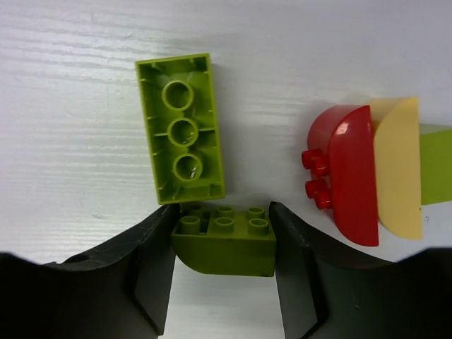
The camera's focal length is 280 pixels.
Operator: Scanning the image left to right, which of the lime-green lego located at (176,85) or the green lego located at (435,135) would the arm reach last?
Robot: the green lego
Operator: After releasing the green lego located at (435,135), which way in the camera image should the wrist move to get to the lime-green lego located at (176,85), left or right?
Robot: left
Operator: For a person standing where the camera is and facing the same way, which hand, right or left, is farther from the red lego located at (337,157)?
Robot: left
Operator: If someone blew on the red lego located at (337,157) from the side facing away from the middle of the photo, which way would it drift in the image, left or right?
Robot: left
